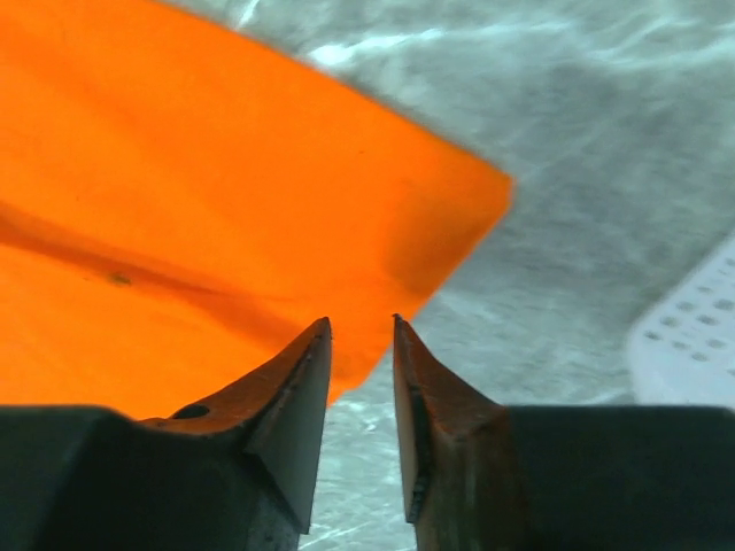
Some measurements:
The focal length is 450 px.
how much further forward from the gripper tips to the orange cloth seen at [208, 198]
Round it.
2 in
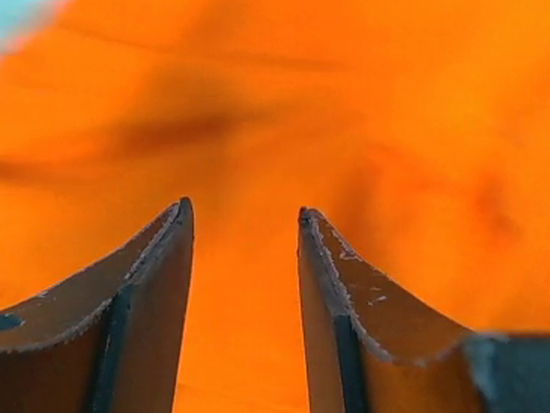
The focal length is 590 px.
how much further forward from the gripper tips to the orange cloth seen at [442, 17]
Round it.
4 in
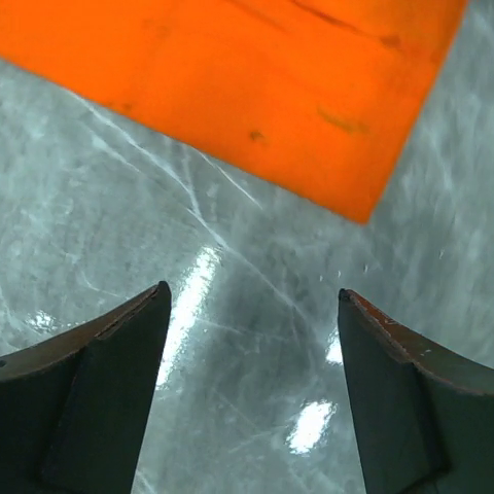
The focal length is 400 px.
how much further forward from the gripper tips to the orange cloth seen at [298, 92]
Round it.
6 in
